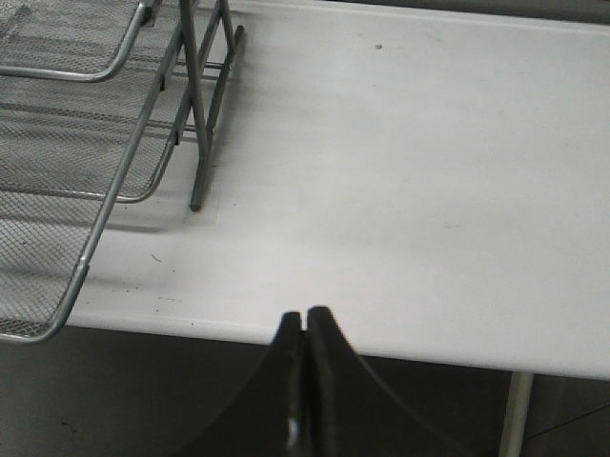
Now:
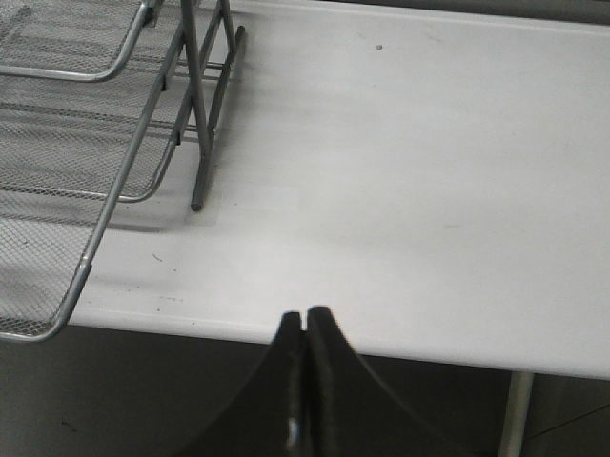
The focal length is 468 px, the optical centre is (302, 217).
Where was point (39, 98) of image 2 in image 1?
[37, 98]
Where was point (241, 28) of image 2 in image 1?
[240, 27]
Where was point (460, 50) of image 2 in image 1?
[460, 50]
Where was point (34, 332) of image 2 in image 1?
[32, 333]
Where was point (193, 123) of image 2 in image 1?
[191, 123]
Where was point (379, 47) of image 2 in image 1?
[379, 46]
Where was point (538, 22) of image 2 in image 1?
[538, 21]
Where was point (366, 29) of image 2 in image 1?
[365, 29]
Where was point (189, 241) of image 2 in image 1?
[188, 241]
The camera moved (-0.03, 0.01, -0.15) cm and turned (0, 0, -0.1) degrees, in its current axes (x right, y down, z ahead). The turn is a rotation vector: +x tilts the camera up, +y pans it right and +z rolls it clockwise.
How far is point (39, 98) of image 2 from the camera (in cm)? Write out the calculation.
Match in image 1: (37, 98)
Lens distortion: small
With the camera's turn undone = (37, 98) rotated by (0, 0, 0.1) degrees = (37, 98)
Shift in x = 37 - 39 = -2 px, too small to triangulate
Estimated depth ≈ 50.8 cm
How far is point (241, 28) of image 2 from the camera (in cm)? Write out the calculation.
Match in image 1: (240, 27)
Lens distortion: small
With the camera's turn undone = (240, 27) rotated by (0, 0, 0.1) degrees = (240, 27)
Shift in x = 240 - 241 = -1 px, too small to triangulate
Estimated depth ≈ 59.8 cm
